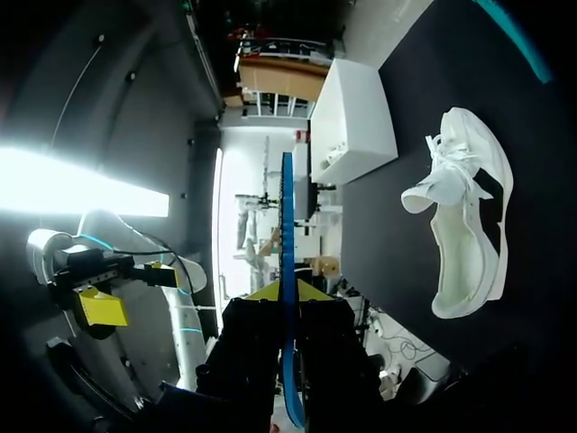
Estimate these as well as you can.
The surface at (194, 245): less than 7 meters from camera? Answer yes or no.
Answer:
Yes.
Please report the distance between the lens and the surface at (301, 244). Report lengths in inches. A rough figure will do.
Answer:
149 inches.
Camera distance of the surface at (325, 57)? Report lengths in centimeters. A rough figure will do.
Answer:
244 centimeters.
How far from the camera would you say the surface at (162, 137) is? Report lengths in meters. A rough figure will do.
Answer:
2.93 meters.
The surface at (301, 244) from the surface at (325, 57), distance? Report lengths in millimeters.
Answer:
3578 millimeters.
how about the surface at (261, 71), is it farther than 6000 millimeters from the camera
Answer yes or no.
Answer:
No.
